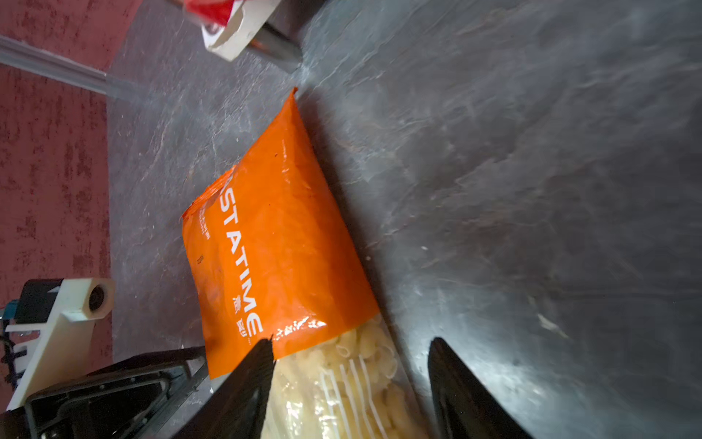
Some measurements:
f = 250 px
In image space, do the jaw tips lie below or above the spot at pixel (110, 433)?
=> Above.
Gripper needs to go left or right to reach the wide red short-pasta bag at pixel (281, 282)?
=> Left.
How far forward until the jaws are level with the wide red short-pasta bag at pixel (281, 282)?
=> 5.3 cm.
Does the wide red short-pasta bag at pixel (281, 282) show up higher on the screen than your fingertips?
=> Yes.
